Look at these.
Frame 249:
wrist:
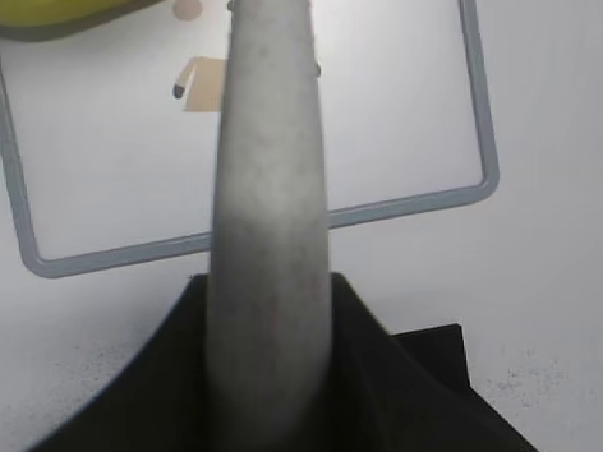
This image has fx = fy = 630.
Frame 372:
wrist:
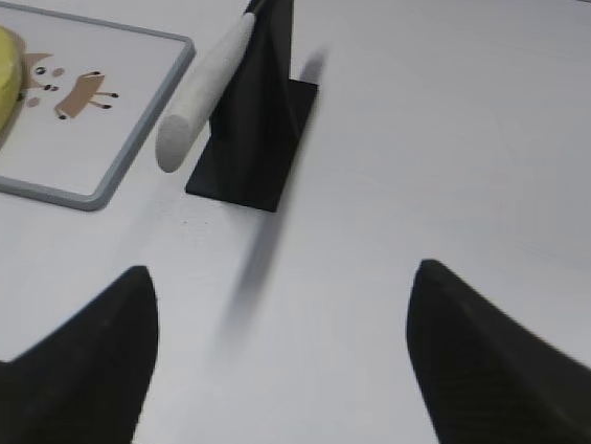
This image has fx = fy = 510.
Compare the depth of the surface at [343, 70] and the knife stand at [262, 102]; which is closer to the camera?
the knife stand at [262, 102]
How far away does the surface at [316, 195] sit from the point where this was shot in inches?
16.8 in
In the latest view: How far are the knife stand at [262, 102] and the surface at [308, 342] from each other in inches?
7.2 in
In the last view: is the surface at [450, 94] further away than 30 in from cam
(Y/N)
N
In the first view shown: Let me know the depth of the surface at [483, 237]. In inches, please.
11.9 in
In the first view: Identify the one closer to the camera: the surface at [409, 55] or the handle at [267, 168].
the handle at [267, 168]
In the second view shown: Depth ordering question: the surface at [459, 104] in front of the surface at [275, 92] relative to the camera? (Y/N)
N
